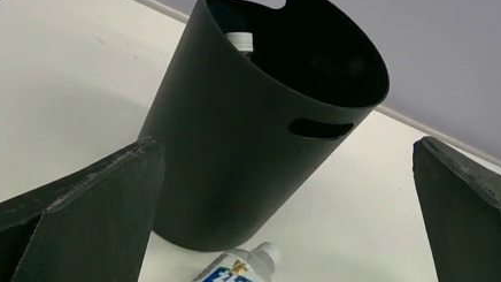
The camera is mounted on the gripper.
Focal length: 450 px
Prompt: Looking at the image, how far left or right of the fingertips is the bin seen at <234, 146>? Report lengths in m.
Response: Approximately 0.054 m left.

Prompt: Where along the depth axis is the bin seen at <234, 146>, counting from the camera? Report lengths in m.
Response: The depth is 0.376 m.

